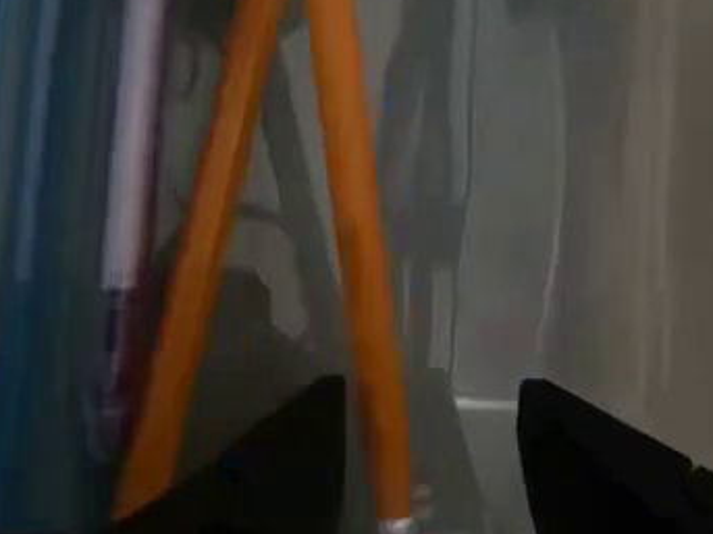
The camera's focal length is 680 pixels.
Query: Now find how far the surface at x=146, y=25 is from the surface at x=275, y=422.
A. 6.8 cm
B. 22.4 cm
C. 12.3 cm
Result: A
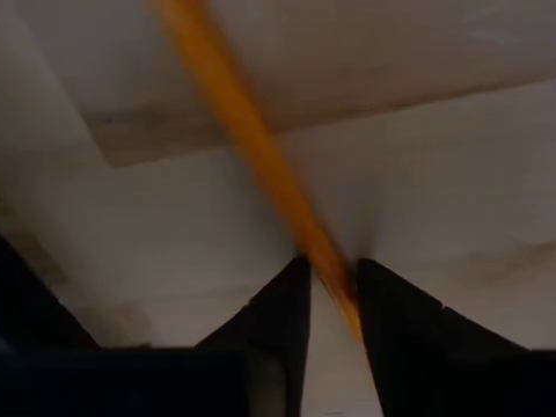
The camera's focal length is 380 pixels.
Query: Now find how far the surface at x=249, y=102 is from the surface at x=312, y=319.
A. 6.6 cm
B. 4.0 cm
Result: A
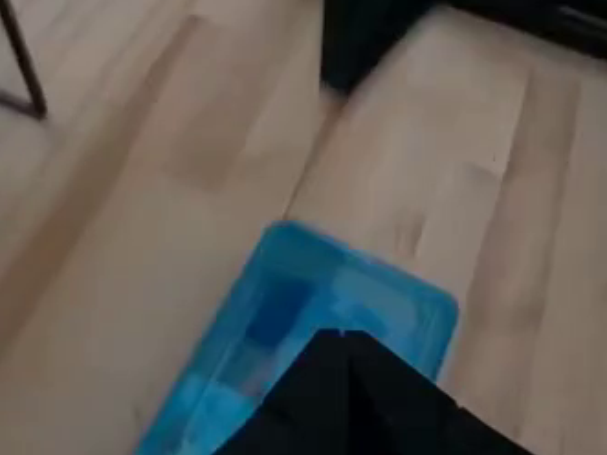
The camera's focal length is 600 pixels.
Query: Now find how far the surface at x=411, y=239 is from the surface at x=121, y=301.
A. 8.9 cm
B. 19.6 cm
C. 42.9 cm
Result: B
